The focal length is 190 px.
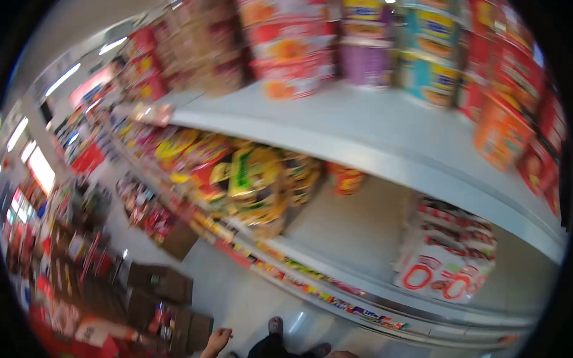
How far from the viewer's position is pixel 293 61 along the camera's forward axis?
0.959 ft

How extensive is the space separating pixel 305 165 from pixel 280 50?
0.986 feet

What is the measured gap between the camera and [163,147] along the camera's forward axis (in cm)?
52.6

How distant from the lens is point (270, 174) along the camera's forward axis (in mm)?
373

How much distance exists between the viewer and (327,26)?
0.330 m

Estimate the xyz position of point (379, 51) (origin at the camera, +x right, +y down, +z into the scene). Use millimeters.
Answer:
(189, -261, 289)

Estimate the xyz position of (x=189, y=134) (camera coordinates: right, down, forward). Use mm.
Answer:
(-328, -151, 573)

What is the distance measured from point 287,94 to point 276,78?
0.154 feet

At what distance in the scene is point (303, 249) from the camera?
486mm

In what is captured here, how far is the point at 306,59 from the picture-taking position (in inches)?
11.60

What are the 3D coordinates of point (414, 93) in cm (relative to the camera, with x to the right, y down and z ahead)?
(27.2, -18.5, 30.9)

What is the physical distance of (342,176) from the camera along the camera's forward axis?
22.38 inches

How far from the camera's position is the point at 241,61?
1.305 feet

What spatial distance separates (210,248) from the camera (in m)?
1.476
